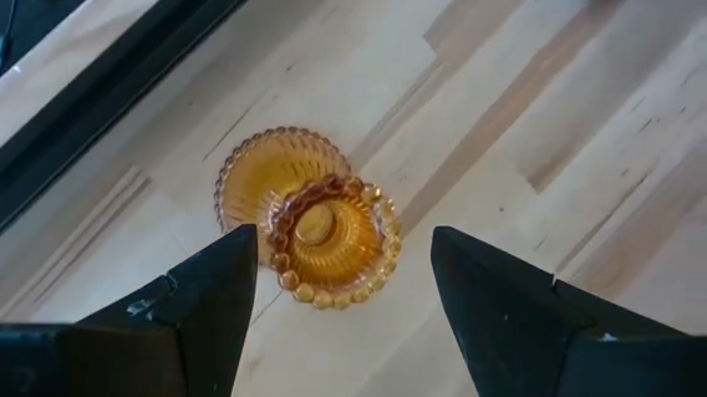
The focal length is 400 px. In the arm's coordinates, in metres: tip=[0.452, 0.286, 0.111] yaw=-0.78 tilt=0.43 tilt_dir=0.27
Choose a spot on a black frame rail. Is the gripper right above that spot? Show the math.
Black frame rail: pixel (98, 103)
Spot straight below the gripper: (333, 244)
Gap right in the picture ≈ -0.085 m
Gap up in the picture ≈ 0.053 m
Picture right, in the arm's axes = (cos(yaw), sin(yaw)) = (cos(-0.78), sin(-0.78)) = (0.711, -0.703)
Picture up, in the arm's axes = (-sin(yaw), cos(yaw)) = (0.703, 0.711)
Move = gap right × picture right + gap up × picture up = -0.085 × (0.711, -0.703) + 0.053 × (0.703, 0.711) = (-0.023, 0.097) m
Goal = tip + move = (0.452, 0.286) + (-0.023, 0.097) = (0.429, 0.383) m
Distance to move = √((-0.023)² + 0.097²) = 0.100 m
Lined up (within 0.02 m)? 0.100 ≥ 0.02, so no
